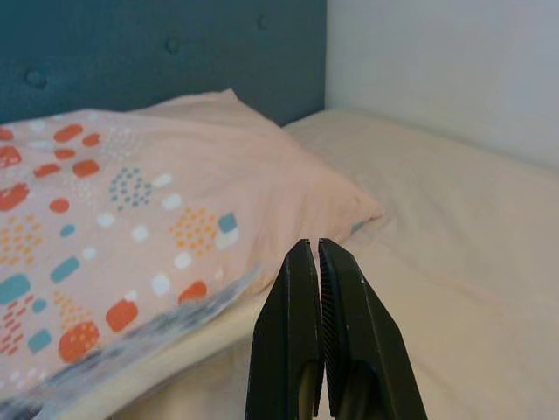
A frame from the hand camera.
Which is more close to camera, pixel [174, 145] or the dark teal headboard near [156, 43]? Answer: pixel [174, 145]
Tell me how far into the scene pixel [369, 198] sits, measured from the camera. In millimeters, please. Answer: 635
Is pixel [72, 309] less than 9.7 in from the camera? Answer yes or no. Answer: no
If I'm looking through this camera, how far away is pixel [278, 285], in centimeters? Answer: 8.4
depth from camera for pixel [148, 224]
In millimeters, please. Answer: 416
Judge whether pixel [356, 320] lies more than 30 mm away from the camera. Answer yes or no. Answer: yes
